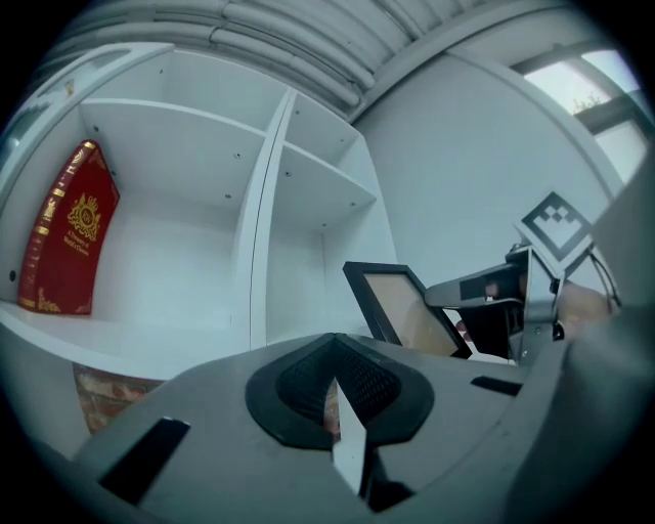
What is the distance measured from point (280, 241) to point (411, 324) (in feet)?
1.29

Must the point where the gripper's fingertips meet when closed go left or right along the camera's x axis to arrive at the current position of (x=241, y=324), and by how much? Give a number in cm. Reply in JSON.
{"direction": "left", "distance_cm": 8.9}

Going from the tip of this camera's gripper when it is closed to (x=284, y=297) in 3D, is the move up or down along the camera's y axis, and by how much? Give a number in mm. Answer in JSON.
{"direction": "down", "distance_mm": 43}

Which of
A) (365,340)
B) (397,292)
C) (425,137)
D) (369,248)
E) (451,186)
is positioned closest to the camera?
(365,340)

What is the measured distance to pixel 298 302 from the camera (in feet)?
1.39

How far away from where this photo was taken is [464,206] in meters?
0.46

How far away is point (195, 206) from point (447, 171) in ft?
2.95

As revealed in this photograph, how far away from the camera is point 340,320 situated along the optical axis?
0.42 m

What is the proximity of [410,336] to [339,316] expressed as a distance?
0.31m

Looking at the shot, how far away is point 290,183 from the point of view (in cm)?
30.2

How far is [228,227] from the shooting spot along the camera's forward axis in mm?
347

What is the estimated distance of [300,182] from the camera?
0.30 meters

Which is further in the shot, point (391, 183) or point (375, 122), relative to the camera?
point (375, 122)

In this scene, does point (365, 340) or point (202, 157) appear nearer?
point (365, 340)

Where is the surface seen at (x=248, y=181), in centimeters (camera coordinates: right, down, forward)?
(-17.1, -16.7, 27.9)

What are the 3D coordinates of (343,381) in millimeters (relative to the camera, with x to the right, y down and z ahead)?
(9, 84, 92)

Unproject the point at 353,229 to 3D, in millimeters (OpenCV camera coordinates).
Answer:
(66, -90, 426)

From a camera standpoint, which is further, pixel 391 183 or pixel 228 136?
pixel 391 183

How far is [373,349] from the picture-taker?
0.263ft

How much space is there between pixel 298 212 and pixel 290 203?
1.75 inches

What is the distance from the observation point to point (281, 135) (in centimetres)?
21.8

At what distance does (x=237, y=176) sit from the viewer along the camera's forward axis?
0.26m

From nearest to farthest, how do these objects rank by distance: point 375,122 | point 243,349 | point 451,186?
point 243,349
point 451,186
point 375,122

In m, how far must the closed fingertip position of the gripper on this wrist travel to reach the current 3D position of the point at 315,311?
0.36

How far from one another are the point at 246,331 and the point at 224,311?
246 millimetres

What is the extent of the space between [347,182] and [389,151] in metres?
0.72

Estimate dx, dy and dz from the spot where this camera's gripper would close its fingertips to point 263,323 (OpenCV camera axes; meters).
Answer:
(-0.072, 0.007, 0.026)
